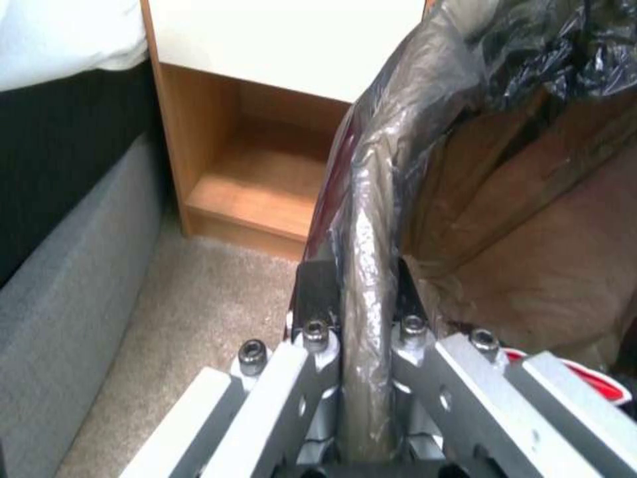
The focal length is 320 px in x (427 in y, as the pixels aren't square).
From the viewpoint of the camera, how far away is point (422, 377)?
97 mm

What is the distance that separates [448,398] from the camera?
0.087 meters

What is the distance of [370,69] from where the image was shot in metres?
0.408

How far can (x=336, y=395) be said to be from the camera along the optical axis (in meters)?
0.101

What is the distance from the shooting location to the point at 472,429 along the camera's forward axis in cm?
7.8

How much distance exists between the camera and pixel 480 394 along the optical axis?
2.94 inches

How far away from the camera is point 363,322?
3.91 inches

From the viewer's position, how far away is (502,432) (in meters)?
0.067

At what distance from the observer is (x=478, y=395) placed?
75mm
